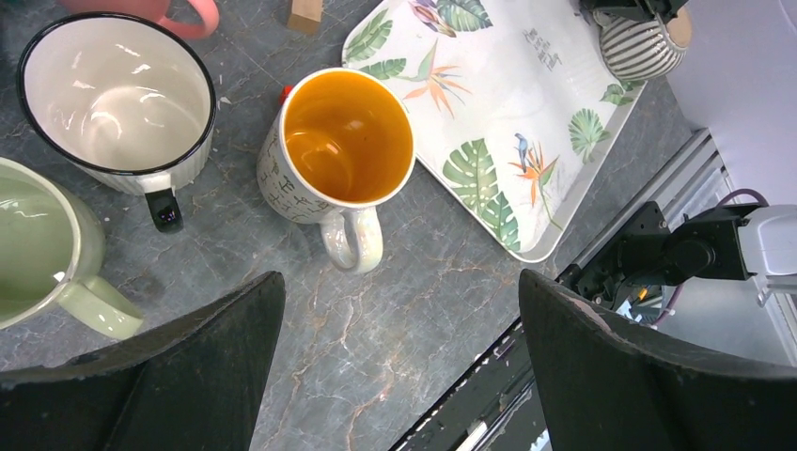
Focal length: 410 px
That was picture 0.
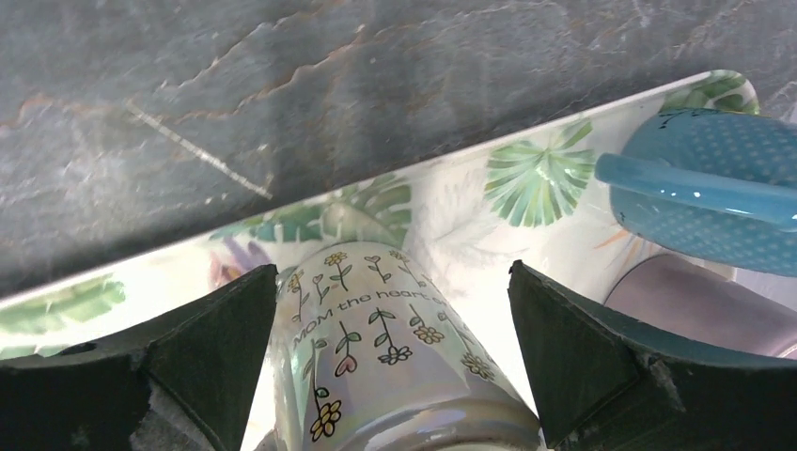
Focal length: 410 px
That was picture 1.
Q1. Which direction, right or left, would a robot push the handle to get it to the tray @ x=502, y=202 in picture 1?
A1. Left.

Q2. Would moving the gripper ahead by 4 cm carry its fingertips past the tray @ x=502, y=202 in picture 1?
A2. No.

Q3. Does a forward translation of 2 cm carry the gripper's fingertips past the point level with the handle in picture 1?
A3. No.

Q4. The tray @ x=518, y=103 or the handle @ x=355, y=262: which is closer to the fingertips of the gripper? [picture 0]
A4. The handle.

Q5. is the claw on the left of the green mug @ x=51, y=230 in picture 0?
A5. No.

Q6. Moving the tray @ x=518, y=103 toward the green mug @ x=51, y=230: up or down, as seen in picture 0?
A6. Down.

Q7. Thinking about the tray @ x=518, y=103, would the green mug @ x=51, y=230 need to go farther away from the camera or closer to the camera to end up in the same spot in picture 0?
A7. Farther.

